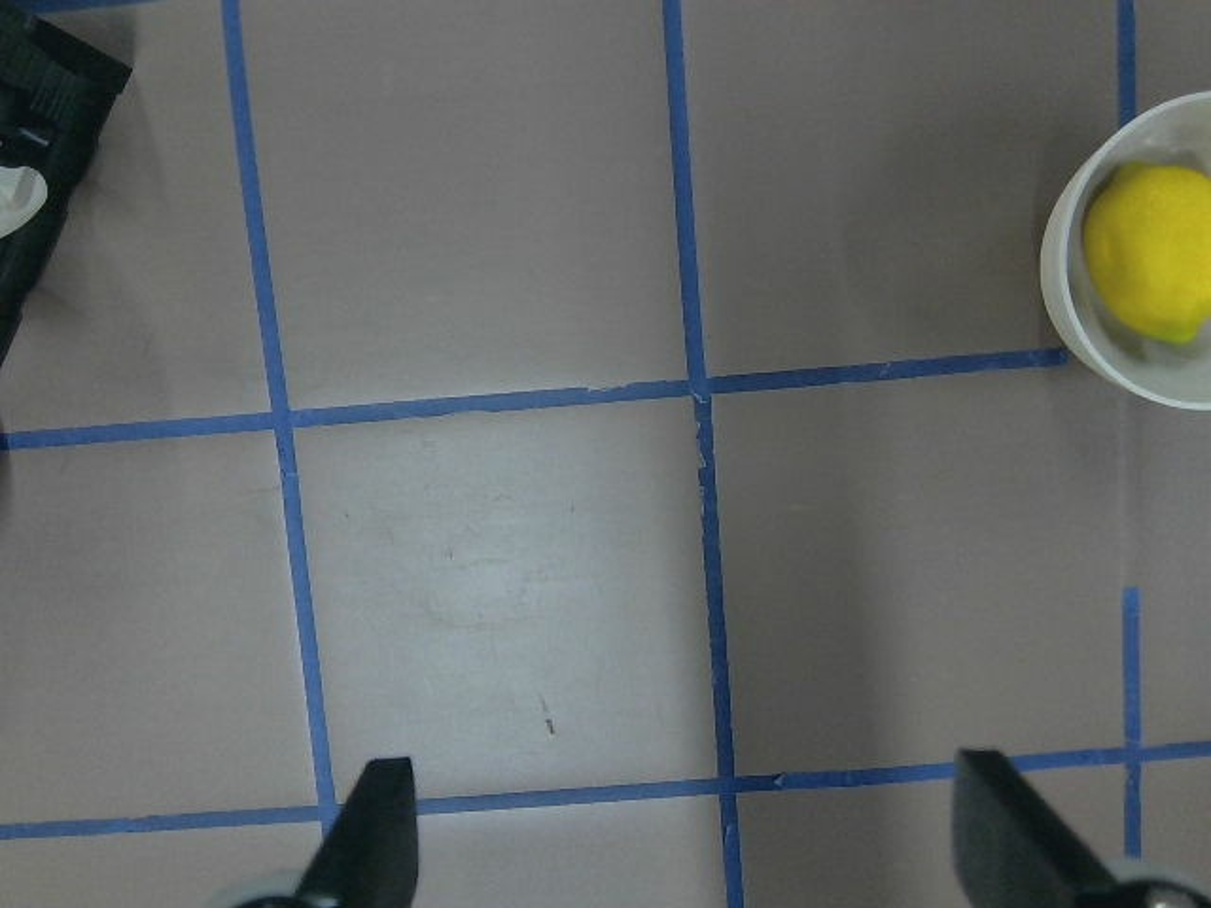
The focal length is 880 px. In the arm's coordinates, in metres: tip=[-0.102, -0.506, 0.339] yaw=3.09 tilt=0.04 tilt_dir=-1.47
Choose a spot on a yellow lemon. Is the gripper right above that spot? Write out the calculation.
Yellow lemon: pixel (1149, 218)
Spot straight below the gripper: (641, 514)
Gap right in the picture ~ 0.256 m
Gap up in the picture ~ 0.153 m
Picture right, in the arm's axes = (cos(yaw), sin(yaw)) = (cos(3.09), sin(3.09)) = (-0.999, 0.052)
Picture up, in the arm's axes = (-sin(yaw), cos(yaw)) = (-0.052, -0.999)
Move = gap right * picture right + gap up * picture up = 0.256 * (-0.999, 0.052) + 0.153 * (-0.052, -0.999) = (-0.264, -0.140) m
Target = tip + move = (-0.102, -0.506) + (-0.264, -0.140) = (-0.366, -0.646) m
Distance to move = sqrt((-0.264)**2 + (-0.140)**2) = 0.299 m
Lined up (within 0.02 m)? 0.299 >= 0.02, so no
